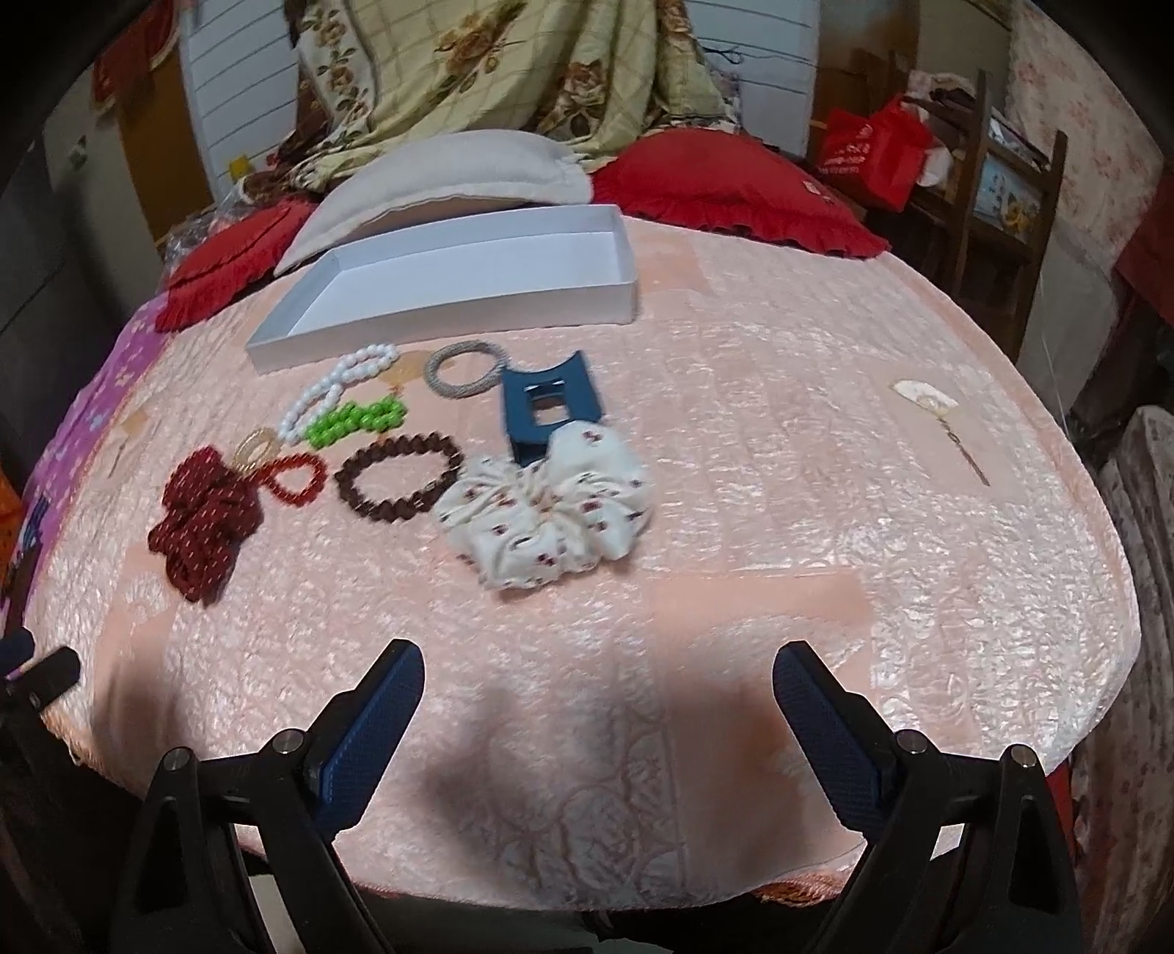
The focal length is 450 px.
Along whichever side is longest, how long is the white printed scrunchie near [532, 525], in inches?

3.4 inches

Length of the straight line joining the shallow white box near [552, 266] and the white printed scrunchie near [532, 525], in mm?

305 millimetres

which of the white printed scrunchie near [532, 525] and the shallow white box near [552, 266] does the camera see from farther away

the shallow white box

